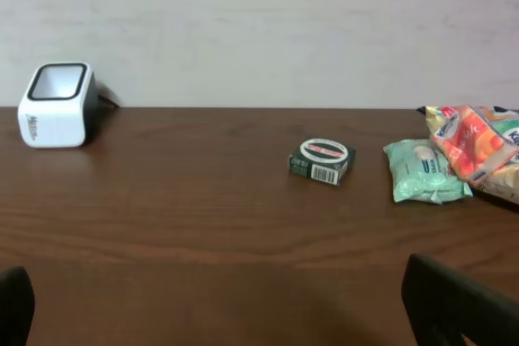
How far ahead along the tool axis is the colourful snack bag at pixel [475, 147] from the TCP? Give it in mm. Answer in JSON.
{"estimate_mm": 263}
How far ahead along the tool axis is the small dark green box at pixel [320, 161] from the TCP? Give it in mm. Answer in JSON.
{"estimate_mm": 317}
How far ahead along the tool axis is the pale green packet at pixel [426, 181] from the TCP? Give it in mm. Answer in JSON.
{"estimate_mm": 264}
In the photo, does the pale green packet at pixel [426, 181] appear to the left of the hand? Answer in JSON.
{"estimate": false}
